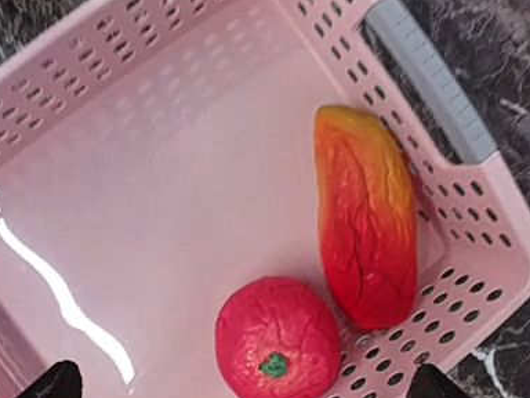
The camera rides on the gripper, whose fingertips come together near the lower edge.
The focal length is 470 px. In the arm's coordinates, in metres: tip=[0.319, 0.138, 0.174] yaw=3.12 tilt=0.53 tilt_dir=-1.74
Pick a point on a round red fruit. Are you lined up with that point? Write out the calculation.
Round red fruit: pixel (278, 343)
Going straight down, the gripper lands at: (222, 271)
Offset right in the image ≈ 0.021 m
Offset up in the image ≈ -0.023 m
Image right, in the arm's axes = (cos(yaw), sin(yaw)) = (cos(3.12), sin(3.12)) = (-1.000, 0.022)
Image up, in the arm's axes = (-sin(yaw), cos(yaw)) = (-0.022, -1.000)
Move = offset right * image right + offset up * image up = 0.021 * (-1.000, 0.022) + (-0.023) * (-0.022, -1.000) = (-0.020, 0.023) m
Target = tip + move = (0.319, 0.138) + (-0.020, 0.023) = (0.299, 0.161) m
Length of the move = sqrt((-0.020)^2 + 0.023^2) = 0.030 m
Lined up (within 0.02 m)? 0.030 >= 0.02, so no
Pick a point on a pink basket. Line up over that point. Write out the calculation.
Pink basket: pixel (160, 0)
Going straight down, the gripper lands at: (222, 271)
Offset right in the image ≈ -0.029 m
Offset up in the image ≈ 0.127 m
Image right, in the arm's axes = (cos(yaw), sin(yaw)) = (cos(3.12), sin(3.12)) = (-1.000, 0.022)
Image up, in the arm's axes = (-sin(yaw), cos(yaw)) = (-0.022, -1.000)
Move = offset right * image right + offset up * image up = -0.029 * (-1.000, 0.022) + 0.127 * (-0.022, -1.000) = (0.026, -0.128) m
Target = tip + move = (0.319, 0.138) + (0.026, -0.128) = (0.345, 0.010) m
Length of the move = sqrt(0.026^2 + (-0.128)^2) = 0.131 m
Lined up before moving (within 0.02 m)? 0.131 >= 0.02, so no
